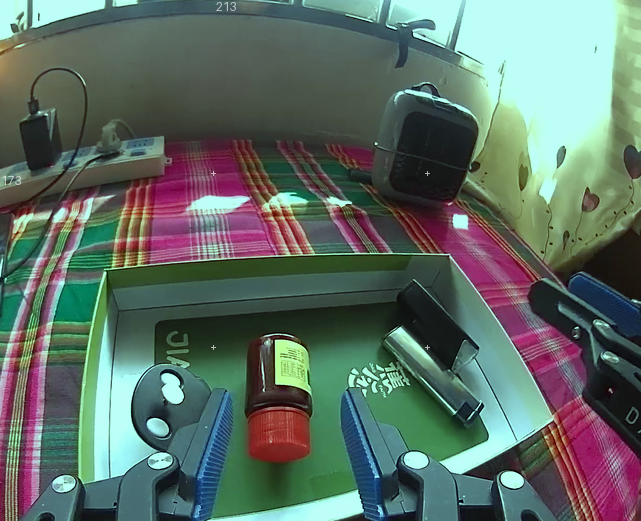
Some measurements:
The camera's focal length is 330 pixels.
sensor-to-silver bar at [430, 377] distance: 18.5 centimeters.
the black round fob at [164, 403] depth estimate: 12.4 centimeters.
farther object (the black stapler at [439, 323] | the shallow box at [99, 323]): The black stapler.
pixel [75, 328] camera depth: 16.0 centimeters.
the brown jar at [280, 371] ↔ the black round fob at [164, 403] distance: 5.4 centimeters.
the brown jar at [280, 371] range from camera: 13.4 centimeters.
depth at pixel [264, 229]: 28.2 centimeters.
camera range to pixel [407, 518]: 5.8 centimeters.
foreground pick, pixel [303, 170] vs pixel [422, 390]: Pixel [422, 390].
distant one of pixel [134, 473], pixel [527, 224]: Pixel [527, 224].
